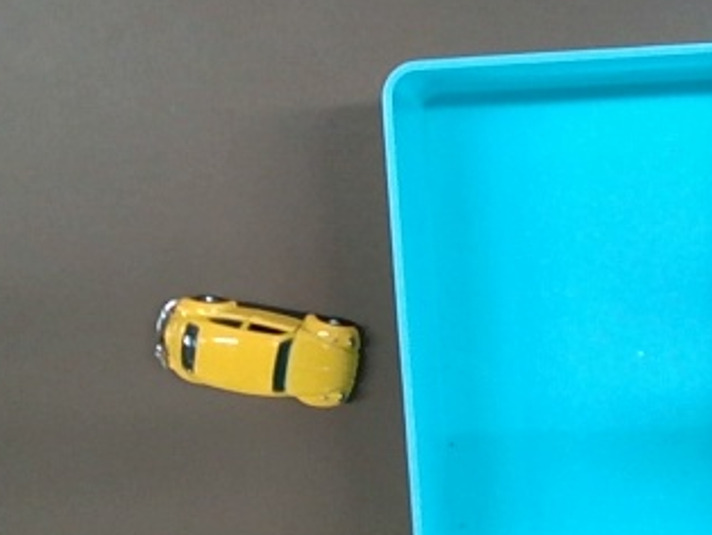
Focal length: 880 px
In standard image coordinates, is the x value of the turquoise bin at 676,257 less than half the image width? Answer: no
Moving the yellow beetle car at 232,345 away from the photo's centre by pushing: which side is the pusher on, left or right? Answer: right
